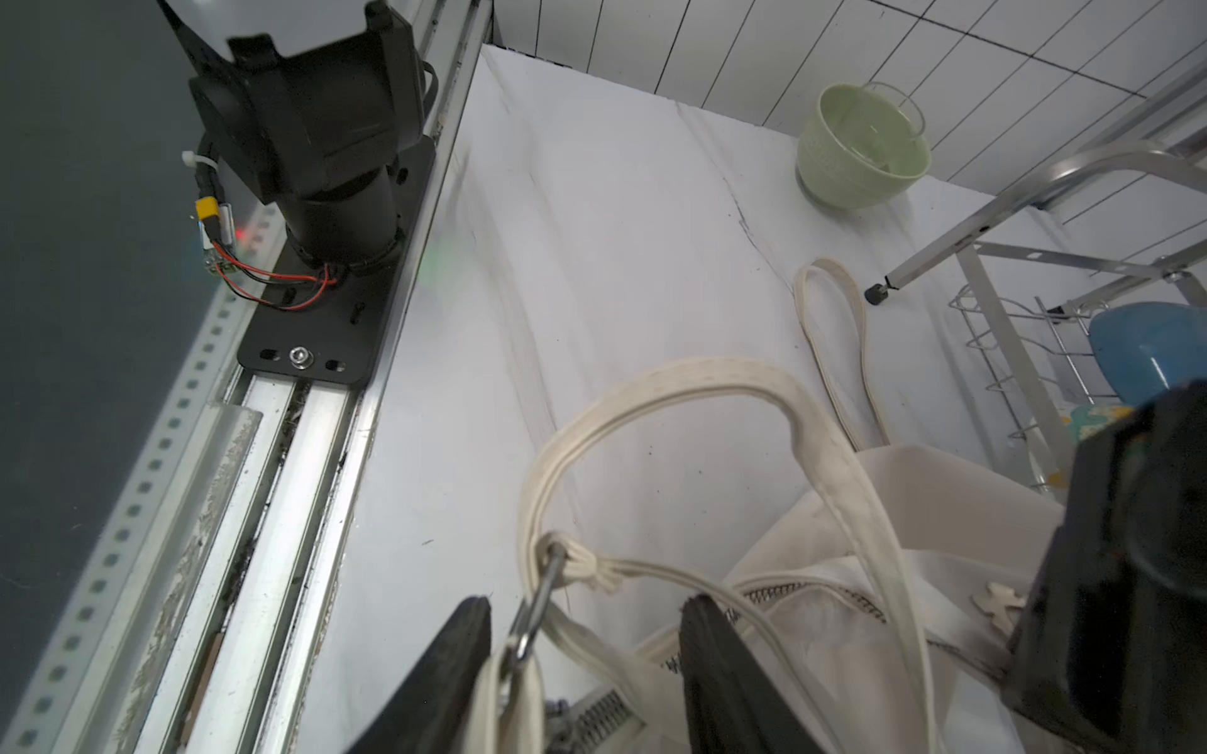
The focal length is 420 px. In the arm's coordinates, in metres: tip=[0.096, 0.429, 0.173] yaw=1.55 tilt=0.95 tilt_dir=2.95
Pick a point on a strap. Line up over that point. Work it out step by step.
Strap: at (827, 265)
Going straight down, the gripper lands at: (518, 609)
Gap right in the picture ≈ 0.256 m
Gap up in the picture ≈ 0.262 m
Picture right, in the arm's axes = (cos(yaw), sin(yaw)) = (cos(1.55), sin(1.55)) = (0.021, 1.000)
Picture up, in the arm's axes = (-sin(yaw), cos(yaw)) = (-1.000, 0.021)
Move = gap right * picture right + gap up * picture up = 0.256 * (0.021, 1.000) + 0.262 * (-1.000, 0.021) = (-0.257, 0.262) m
Target = tip + move = (0.096, 0.429) + (-0.257, 0.262) = (-0.161, 0.691) m
Length of the move = sqrt((-0.257)^2 + 0.262^2) = 0.367 m
Already lined up (within 0.02 m)? 0.367 >= 0.02, so no
